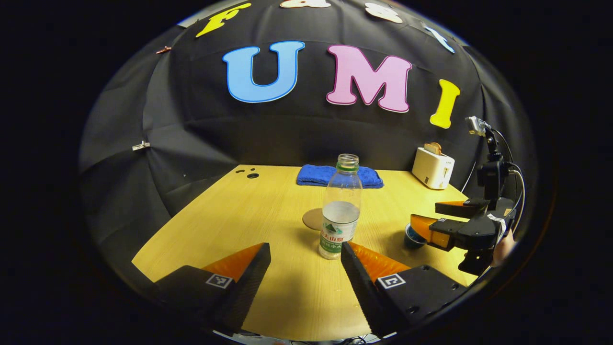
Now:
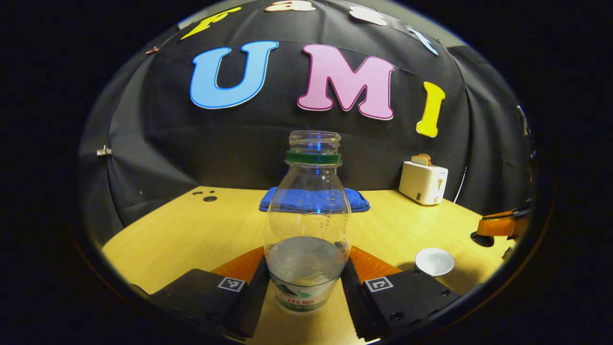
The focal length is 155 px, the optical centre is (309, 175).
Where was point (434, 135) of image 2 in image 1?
[447, 126]
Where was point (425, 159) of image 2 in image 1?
[435, 148]
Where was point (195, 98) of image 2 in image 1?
[234, 94]
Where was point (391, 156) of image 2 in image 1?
[406, 142]
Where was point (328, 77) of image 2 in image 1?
[352, 76]
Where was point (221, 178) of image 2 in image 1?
[259, 157]
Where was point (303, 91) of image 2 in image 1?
[331, 88]
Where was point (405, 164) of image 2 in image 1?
[418, 149]
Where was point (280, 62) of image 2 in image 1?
[307, 61]
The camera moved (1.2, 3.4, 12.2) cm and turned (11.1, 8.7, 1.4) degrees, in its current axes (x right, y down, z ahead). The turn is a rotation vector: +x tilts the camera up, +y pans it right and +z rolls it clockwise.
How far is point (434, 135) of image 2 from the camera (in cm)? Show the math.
Same point in image 1: (447, 126)
Lens distortion: too large to triangulate
Depth: about 55.3 cm
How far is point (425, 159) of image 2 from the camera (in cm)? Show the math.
Same point in image 1: (435, 148)
Lens distortion: too large to triangulate
Depth: about 50.7 cm
